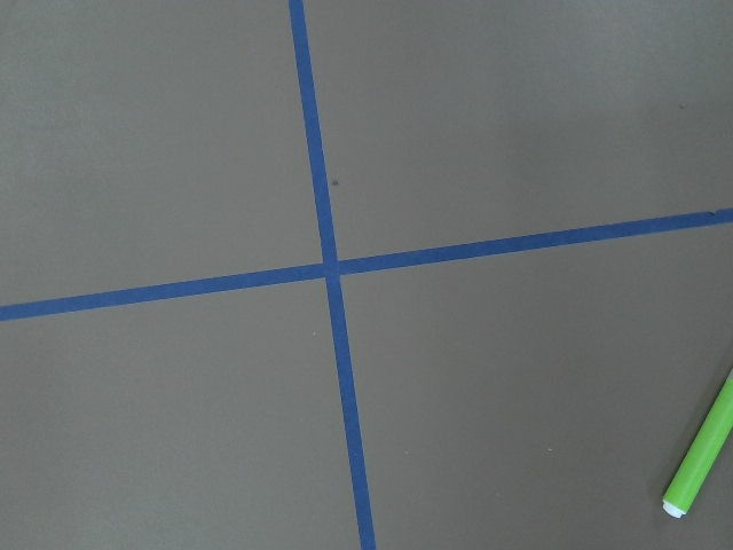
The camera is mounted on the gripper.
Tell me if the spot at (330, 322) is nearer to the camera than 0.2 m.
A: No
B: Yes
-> A
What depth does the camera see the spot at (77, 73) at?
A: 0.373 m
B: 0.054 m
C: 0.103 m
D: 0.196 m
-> A
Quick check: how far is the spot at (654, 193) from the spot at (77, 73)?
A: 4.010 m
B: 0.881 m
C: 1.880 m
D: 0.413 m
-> D
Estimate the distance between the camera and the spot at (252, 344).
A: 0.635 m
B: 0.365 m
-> B
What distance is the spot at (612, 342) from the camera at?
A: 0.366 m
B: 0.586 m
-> A
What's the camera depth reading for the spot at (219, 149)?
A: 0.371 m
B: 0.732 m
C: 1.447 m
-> A
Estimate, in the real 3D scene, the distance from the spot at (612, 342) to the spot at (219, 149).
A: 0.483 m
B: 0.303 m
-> B
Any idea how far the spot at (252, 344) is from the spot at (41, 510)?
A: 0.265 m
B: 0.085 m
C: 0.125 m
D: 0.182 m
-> D
